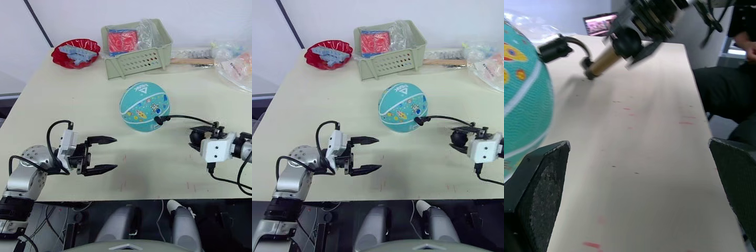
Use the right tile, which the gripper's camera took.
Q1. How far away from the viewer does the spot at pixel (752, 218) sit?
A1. The spot at pixel (752, 218) sits about 7cm away.

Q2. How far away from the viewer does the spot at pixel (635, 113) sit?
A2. The spot at pixel (635, 113) sits about 35cm away.

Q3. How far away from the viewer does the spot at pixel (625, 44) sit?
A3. The spot at pixel (625, 44) sits about 27cm away.

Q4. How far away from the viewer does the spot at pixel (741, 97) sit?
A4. The spot at pixel (741, 97) sits about 93cm away.

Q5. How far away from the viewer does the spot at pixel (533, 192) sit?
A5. The spot at pixel (533, 192) sits about 6cm away.

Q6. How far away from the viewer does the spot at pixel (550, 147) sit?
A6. The spot at pixel (550, 147) sits about 8cm away.

